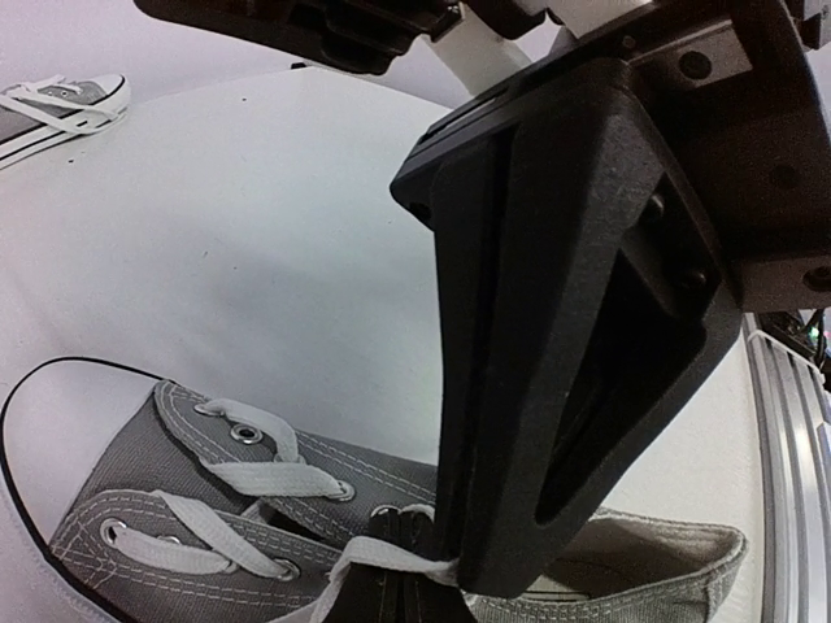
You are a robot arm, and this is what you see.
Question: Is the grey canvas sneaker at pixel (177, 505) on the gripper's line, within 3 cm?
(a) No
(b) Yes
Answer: a

